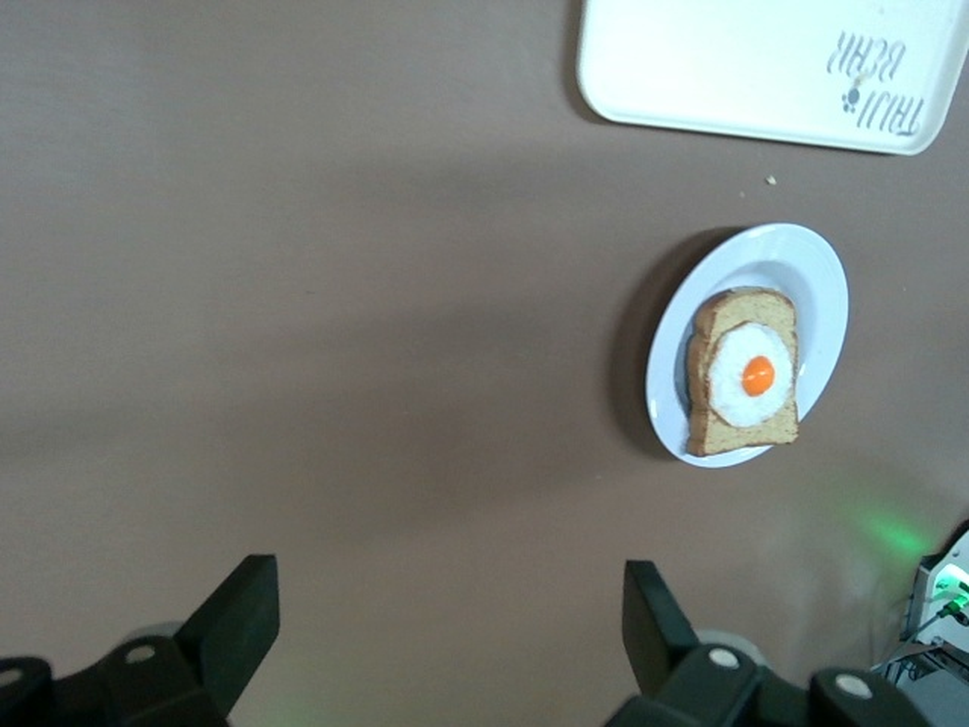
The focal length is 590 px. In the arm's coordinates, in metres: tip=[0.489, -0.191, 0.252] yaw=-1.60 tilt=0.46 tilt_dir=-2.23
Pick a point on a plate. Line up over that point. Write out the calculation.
Plate: at (789, 258)
Spot straight below the gripper: (327, 342)
Offset right in the image: about 0.373 m
Offset up in the image: about 0.030 m
Image right, in the arm's axes = (cos(yaw), sin(yaw)) = (cos(-1.60), sin(-1.60)) = (-0.029, -1.000)
Image up, in the arm's axes = (-sin(yaw), cos(yaw)) = (1.000, -0.029)
Move = offset right * image right + offset up * image up = 0.373 * (-0.029, -1.000) + 0.030 * (1.000, -0.029) = (0.019, -0.374) m
New position = tip + move = (0.489, -0.191) + (0.019, -0.374) = (0.508, -0.565) m
Length of the move = sqrt(0.019^2 + (-0.374)^2) = 0.374 m
Lined up already (within 0.02 m)? 0.374 >= 0.02, so no
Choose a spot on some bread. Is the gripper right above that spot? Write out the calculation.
Bread: at (738, 306)
Spot straight below the gripper: (327, 342)
Offset right in the image: about 0.331 m
Offset up in the image: about -0.008 m (measured in the arm's xy plane; from this camera angle, the point appears above the landing spot)
Image right, in the arm's axes = (cos(yaw), sin(yaw)) = (cos(-1.60), sin(-1.60)) = (-0.029, -1.000)
Image up, in the arm's axes = (-sin(yaw), cos(yaw)) = (1.000, -0.029)
Move = offset right * image right + offset up * image up = 0.331 * (-0.029, -1.000) + (-0.008) * (1.000, -0.029) = (-0.018, -0.331) m
New position = tip + move = (0.489, -0.191) + (-0.018, -0.331) = (0.471, -0.522) m
Length of the move = sqrt((-0.018)^2 + (-0.331)^2) = 0.331 m
Lined up (within 0.02 m)? 0.331 >= 0.02, so no
